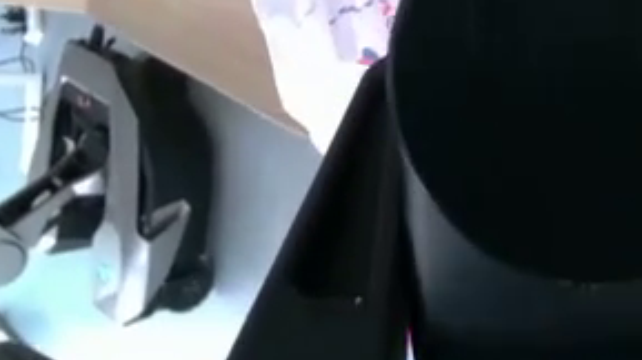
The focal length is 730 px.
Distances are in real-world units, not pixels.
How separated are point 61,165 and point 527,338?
1.823m

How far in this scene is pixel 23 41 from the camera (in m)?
2.497

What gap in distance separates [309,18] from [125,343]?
1.929 m

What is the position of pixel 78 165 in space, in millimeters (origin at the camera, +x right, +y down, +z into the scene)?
(-533, -39, 1792)

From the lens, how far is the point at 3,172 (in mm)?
2551

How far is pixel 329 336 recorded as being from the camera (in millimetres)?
80

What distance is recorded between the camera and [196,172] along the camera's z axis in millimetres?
1690

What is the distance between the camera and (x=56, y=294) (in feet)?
8.121

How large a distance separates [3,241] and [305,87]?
143.5 centimetres

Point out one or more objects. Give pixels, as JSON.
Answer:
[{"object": "dark box", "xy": [596, 67]}]

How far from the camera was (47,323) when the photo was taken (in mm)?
2562

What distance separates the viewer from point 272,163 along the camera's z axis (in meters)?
1.582

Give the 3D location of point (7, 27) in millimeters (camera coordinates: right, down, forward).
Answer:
(-976, -493, 2519)

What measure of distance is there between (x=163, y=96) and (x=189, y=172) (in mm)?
172

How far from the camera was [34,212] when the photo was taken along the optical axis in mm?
1744
